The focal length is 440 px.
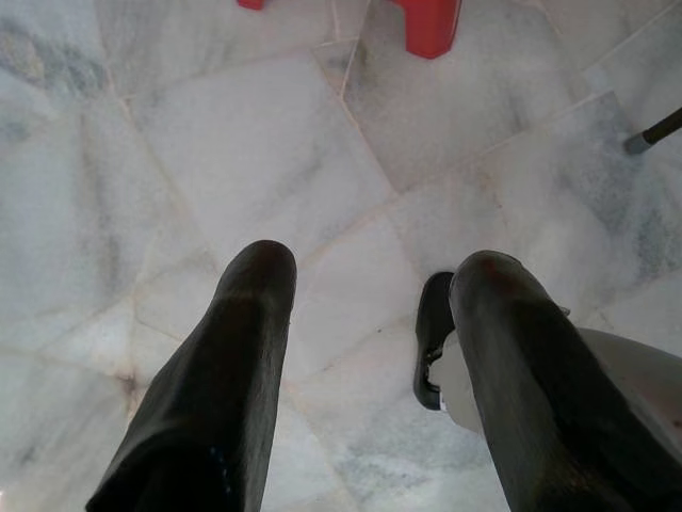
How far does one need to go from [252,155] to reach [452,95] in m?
0.31

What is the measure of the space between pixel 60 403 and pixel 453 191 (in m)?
0.70

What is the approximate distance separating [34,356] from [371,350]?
0.55 meters

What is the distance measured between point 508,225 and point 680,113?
0.794ft

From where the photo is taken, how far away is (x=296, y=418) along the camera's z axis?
0.65m

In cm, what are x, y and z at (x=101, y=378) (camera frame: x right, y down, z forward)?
(-38.3, 19.8, 68.4)

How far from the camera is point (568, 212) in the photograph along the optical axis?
0.62 metres

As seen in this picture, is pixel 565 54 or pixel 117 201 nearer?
pixel 565 54

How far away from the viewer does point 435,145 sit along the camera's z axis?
2.069ft

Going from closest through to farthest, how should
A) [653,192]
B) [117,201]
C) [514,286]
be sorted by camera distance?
[514,286]
[653,192]
[117,201]

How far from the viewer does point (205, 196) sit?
66.2cm

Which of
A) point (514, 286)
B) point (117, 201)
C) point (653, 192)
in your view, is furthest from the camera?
point (117, 201)

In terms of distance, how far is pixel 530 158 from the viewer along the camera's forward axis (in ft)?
2.04

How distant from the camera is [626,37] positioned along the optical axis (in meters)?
0.61

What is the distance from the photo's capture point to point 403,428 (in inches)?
24.94

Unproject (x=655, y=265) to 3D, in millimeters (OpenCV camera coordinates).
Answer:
(451, 16, 612)

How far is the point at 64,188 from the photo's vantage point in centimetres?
68.8

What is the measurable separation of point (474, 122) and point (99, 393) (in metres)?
0.72

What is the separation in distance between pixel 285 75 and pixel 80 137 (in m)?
0.34

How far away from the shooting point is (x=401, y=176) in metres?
0.63

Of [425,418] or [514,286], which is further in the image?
[425,418]

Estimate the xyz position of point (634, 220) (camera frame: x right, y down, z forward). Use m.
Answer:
(0.421, -0.049, 0.613)

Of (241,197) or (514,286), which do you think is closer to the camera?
(514,286)
